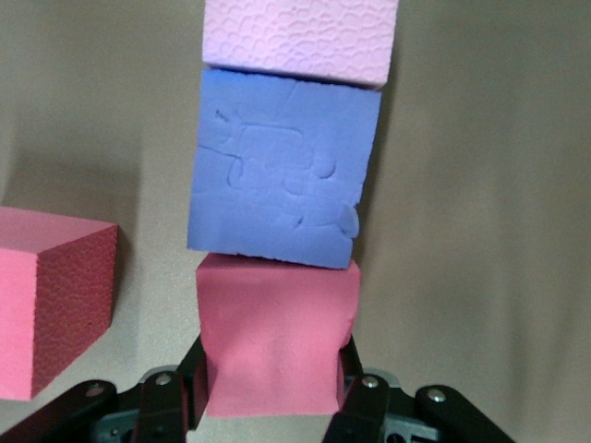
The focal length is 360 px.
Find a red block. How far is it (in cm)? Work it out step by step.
Position in the image: (277, 332)
Opposite edges: (201, 335), (346, 343)
Apparent size = √((346 − 201)² + (343 − 335)²) = 145 px
True size ≈ 5.3 cm
Distance = focal length × true size / apparent size = 360 × 5.3 / 145 = 13.2 cm
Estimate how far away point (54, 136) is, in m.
0.173
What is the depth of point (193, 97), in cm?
17.2
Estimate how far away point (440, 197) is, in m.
0.183
